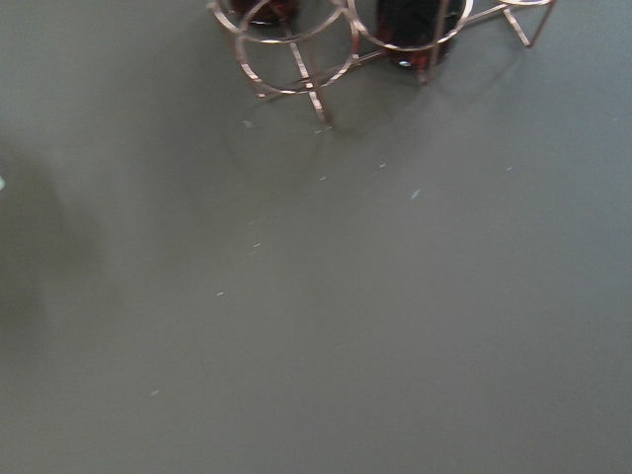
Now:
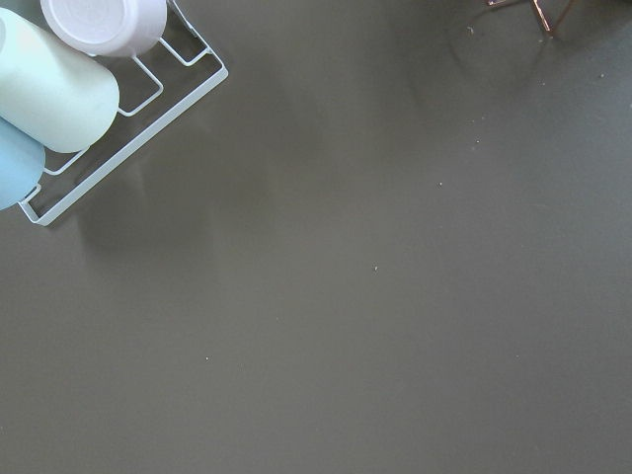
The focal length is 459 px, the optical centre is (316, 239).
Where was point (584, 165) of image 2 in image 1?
[364, 264]
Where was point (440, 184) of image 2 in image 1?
[218, 294]
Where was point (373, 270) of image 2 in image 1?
[149, 395]
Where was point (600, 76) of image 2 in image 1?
[380, 166]
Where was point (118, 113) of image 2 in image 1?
out of view
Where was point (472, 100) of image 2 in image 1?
[250, 200]
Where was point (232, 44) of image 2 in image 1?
[10, 153]
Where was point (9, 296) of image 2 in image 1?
out of view
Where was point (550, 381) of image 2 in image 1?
out of view
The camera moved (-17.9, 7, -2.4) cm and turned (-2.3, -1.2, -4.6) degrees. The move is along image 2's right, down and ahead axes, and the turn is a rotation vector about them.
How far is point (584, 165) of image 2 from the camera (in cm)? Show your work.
Same point in image 1: (364, 264)
Lens distortion: small
Corrected for the turn = (364, 264) rotated by (2.3, 1.2, 4.6) degrees = (372, 250)
Shift in x = 372 - 584 = -212 px
Pixels from centre = 372 - 316 = 56 px
Depth = (focal length * move right - pixels from centre * move ahead) / shift = (459 * (-17.9) - 56 * (-2.4)) / (-212) = (-8216.1 - (-134.4)) / (-212) = -8081.7 / (-212) = 38.1 cm
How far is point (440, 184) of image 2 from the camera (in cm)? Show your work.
Same point in image 1: (218, 294)
Lens distortion: small
Corrected for the turn = (218, 294) rotated by (2.3, 1.2, 4.6) degrees = (225, 268)
Shift in x = 225 - 440 = -215 px
Pixels from centre = 225 - 316 = -91 px
Depth = (focal length * move right - pixels from centre * move ahead) / shift = (459 * (-17.9) - (-91) * (-2.4)) / (-215) = (-8216.1 - 218.4) / (-215) = -8434.5 / (-215) = 39.2 cm
